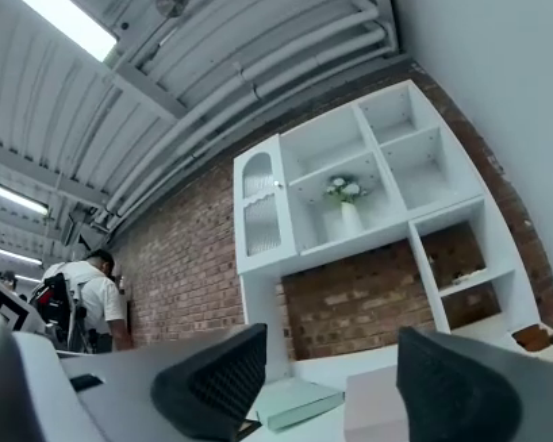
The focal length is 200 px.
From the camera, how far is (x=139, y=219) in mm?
2638

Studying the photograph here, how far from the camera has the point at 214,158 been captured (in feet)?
6.363

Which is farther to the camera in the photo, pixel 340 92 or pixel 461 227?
pixel 340 92

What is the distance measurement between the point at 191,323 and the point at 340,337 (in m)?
1.137

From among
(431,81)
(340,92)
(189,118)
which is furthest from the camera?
(189,118)

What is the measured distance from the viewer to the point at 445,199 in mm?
502

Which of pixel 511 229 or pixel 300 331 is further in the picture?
pixel 300 331

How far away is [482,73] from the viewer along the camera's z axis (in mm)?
480

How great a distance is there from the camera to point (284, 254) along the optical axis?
76.0 cm

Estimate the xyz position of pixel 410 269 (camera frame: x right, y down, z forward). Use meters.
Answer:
(0.572, 0.214, 0.744)

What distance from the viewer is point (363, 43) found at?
1.016 meters

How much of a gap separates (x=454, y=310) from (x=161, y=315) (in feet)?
7.051

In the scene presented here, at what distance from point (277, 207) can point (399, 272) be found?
604mm

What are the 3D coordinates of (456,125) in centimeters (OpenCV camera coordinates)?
(92.1, -53.9, 76.3)

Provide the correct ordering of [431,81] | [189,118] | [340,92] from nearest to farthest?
[431,81]
[340,92]
[189,118]

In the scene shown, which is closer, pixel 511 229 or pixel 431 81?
pixel 511 229

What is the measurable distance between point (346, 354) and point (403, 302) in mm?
337

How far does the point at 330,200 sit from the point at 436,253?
562 mm

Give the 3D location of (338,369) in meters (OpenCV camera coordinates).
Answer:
(0.237, 0.640, 0.723)

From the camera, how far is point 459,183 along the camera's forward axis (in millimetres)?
574

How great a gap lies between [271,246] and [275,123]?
3.893 feet

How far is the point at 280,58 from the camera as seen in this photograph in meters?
1.181

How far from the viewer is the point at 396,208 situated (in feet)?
1.950
